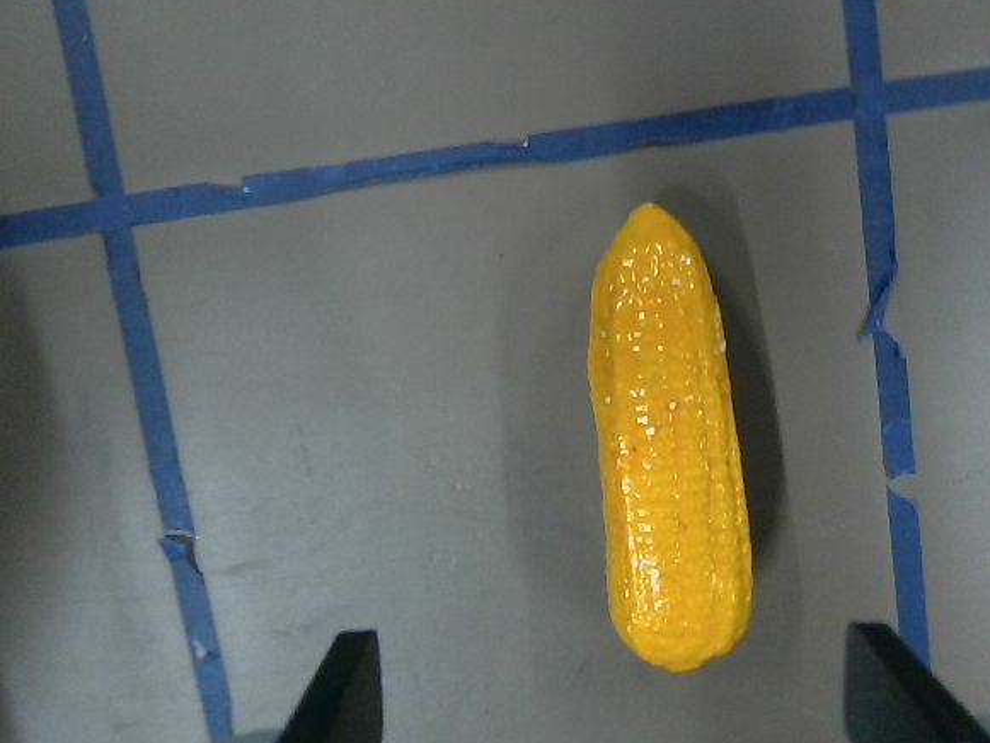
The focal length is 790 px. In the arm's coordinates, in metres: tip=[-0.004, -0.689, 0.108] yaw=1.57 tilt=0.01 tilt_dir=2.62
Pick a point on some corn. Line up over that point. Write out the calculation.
Corn: pixel (679, 580)
Spot straight below the gripper: (586, 518)
Gap right in the picture ≈ 0.024 m
Gap up in the picture ≈ -0.008 m
Picture right, in the arm's axes = (cos(yaw), sin(yaw)) = (cos(1.57), sin(1.57)) = (0.001, 1.000)
Picture up, in the arm's axes = (-sin(yaw), cos(yaw)) = (-1.000, 0.001)
Move = gap right × picture right + gap up × picture up = 0.024 × (0.001, 1.000) + (-0.008) × (-1.000, 0.001) = (0.008, 0.024) m
New position = tip + move = (-0.004, -0.689) + (0.008, 0.024) = (0.004, -0.665) m
Length of the move = √(0.008² + 0.024²) = 0.025 m
Lined up before the move (within 0.02 m)? 0.025 ≥ 0.02, so no
